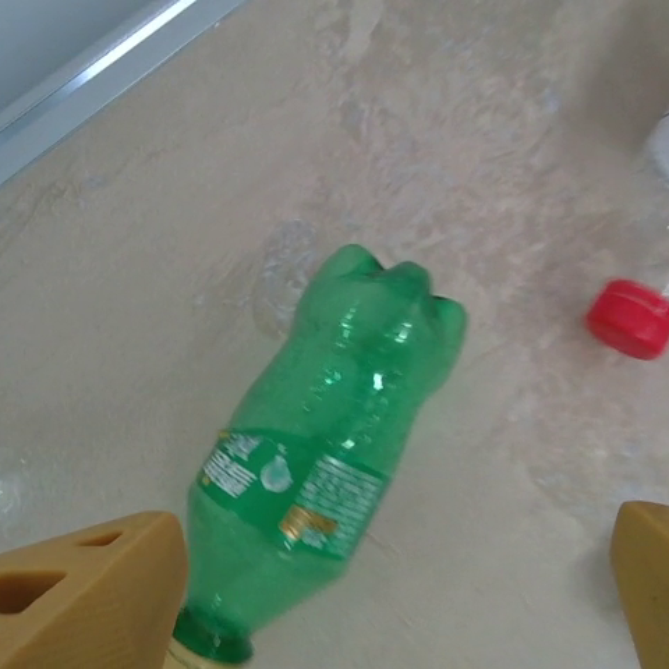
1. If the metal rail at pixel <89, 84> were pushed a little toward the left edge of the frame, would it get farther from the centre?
yes
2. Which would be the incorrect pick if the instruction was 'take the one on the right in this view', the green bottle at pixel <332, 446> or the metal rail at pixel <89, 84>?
the metal rail
